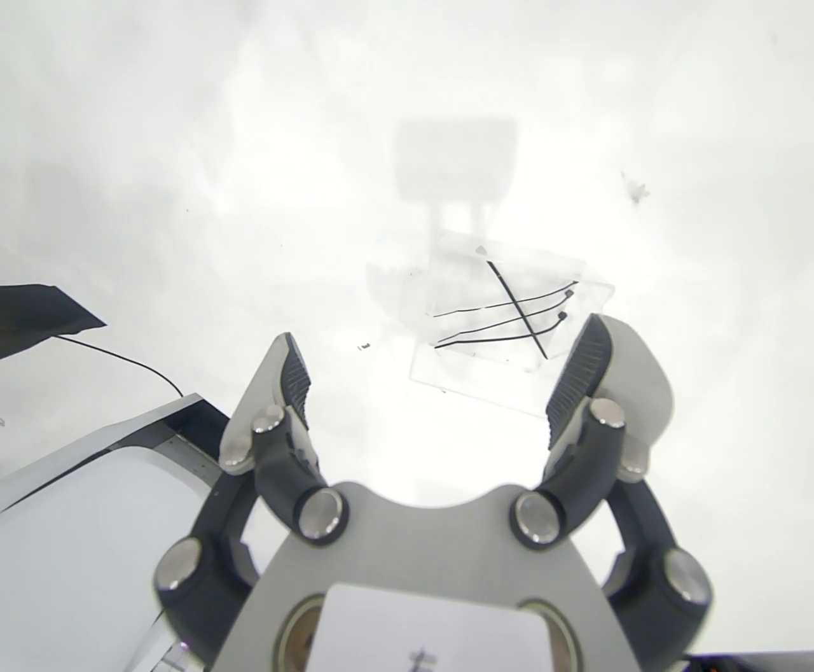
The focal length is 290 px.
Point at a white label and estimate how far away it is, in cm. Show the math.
Location: (369, 629)
Opposite edges: (317, 628), (547, 628)
Size in pixels = 547 - 317 = 230 px
True size ≈ 3.4 cm
Depth = focal length × true size / size in pixels = 290 × 3.4 / 230 = 4.3 cm
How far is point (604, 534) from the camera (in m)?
0.269
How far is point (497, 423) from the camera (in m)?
0.239
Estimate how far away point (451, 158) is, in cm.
16.2
